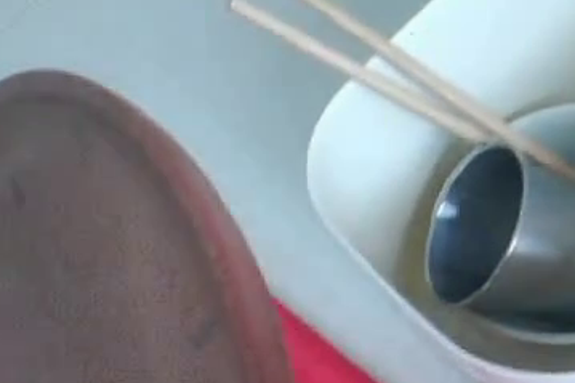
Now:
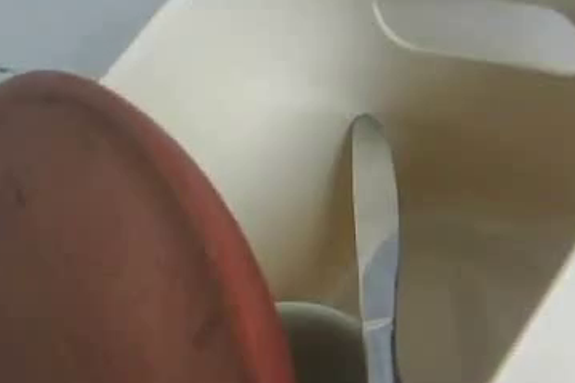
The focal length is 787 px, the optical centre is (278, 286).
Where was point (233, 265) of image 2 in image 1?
moved
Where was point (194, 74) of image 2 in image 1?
out of view
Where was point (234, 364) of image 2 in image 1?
moved
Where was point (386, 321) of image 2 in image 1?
out of view
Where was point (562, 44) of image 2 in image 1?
out of view
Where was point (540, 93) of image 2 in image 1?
out of view
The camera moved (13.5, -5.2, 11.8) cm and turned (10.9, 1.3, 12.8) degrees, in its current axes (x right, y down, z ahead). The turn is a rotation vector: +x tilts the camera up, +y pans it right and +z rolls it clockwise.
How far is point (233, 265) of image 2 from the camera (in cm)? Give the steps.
Same point in image 1: it moved, so can't triangulate
Depth by eye ~ 11.5 cm
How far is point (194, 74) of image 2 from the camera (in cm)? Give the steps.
Same point in image 1: out of view, so can't triangulate
Depth by eye ~ 27.5 cm
